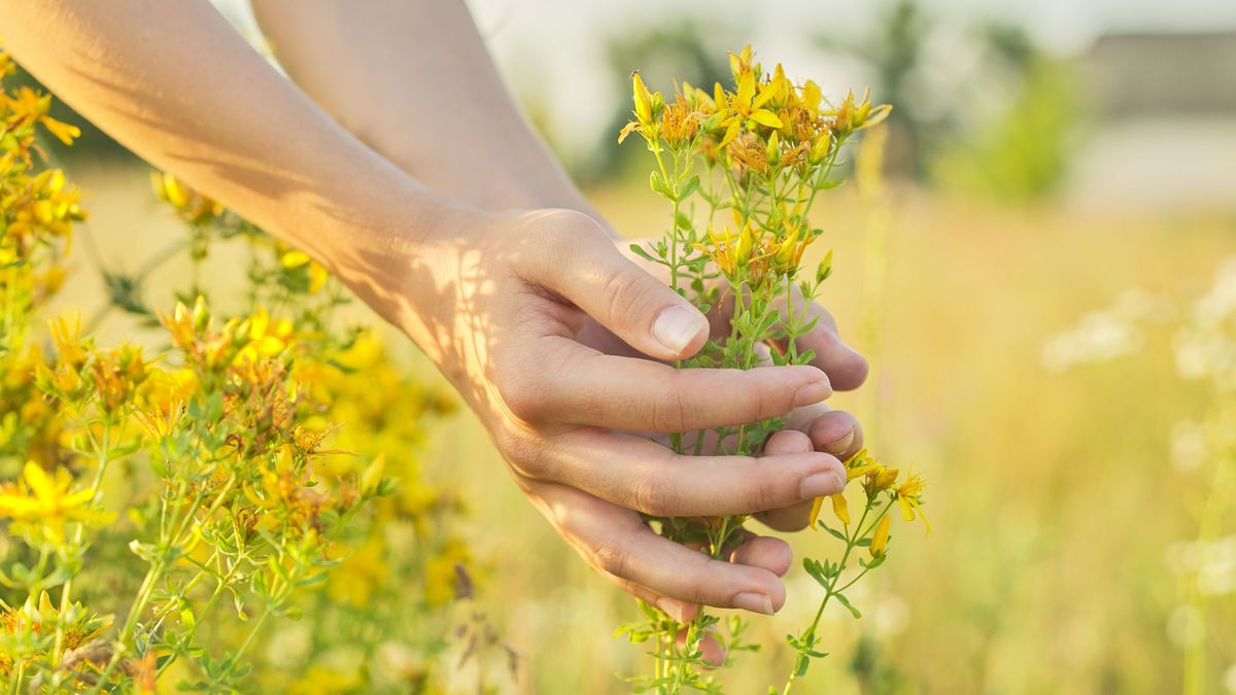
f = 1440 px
Can you tell how far the bouquet of yellow flowers is from the camera? 50.4 centimetres
